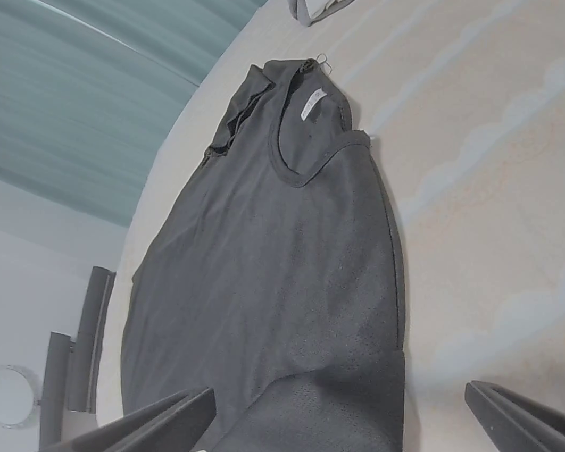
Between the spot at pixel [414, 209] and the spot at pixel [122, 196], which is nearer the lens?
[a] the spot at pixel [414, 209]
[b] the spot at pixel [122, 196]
a
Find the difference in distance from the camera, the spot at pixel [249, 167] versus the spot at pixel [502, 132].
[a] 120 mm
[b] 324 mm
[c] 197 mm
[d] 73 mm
c
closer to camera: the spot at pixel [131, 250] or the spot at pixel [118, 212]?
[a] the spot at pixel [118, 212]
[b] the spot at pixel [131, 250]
b
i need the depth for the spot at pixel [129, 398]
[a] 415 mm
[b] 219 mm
a
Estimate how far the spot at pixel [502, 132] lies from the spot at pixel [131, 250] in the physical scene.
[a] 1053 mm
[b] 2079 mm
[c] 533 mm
a
